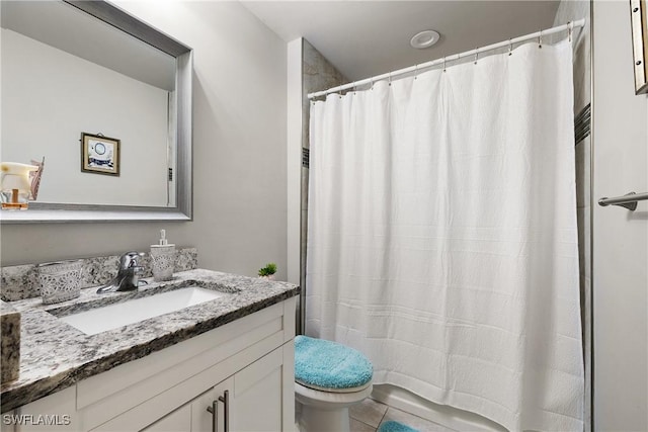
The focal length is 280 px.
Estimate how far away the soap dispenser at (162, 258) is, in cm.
102.9
